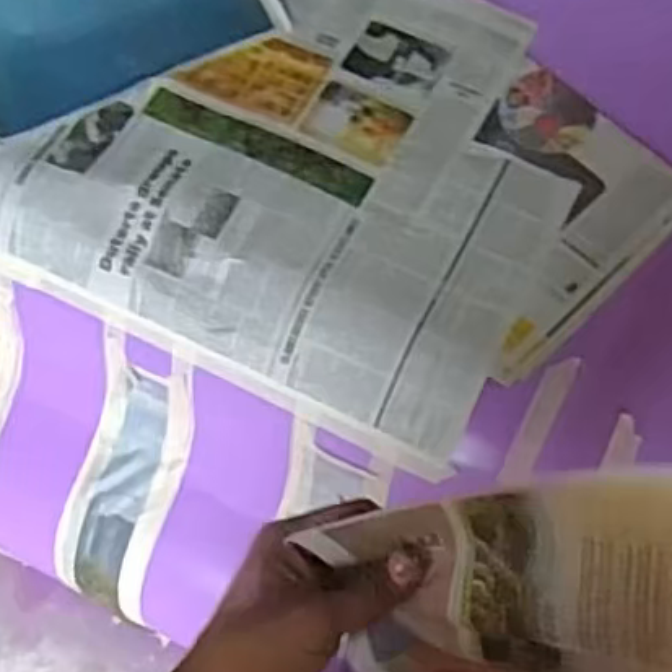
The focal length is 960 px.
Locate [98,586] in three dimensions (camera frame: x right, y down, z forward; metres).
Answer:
(-0.259, 0.274, 1.038)

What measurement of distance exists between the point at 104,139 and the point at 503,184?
1.259ft

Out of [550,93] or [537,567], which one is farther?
[550,93]

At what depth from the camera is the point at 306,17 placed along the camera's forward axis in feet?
3.29

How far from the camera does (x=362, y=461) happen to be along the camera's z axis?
2.871 ft

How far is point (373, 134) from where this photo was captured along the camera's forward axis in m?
0.94

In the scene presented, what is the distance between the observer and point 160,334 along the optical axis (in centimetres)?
92.4

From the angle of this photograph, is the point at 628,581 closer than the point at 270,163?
Yes

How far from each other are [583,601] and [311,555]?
0.14 m

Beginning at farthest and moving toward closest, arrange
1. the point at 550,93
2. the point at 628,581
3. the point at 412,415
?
the point at 550,93
the point at 412,415
the point at 628,581

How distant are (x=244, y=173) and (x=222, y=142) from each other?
0.04 meters

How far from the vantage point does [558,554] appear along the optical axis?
41.8 centimetres

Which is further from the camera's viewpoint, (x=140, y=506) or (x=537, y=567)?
(x=140, y=506)

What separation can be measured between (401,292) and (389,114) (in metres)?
0.19

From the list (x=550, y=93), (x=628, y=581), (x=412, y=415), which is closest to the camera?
(x=628, y=581)

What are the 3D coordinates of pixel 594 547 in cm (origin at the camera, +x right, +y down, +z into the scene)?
(11.3, 9.2, 40.9)

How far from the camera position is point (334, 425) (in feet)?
2.88

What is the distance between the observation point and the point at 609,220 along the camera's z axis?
889 mm

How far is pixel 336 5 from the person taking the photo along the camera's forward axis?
1.00 m

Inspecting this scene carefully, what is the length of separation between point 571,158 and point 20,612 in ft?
3.20

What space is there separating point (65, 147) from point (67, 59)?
10.6 centimetres

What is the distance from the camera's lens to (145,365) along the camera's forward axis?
957 mm

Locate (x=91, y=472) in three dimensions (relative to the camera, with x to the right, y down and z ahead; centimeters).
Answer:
(-25.9, 14.7, 102.8)
